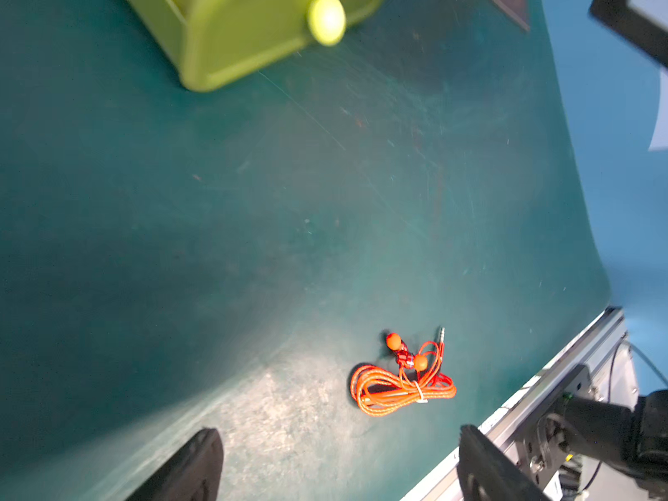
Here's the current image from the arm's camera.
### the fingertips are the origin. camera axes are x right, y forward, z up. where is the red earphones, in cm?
(4.7, 12.1, -3.6)

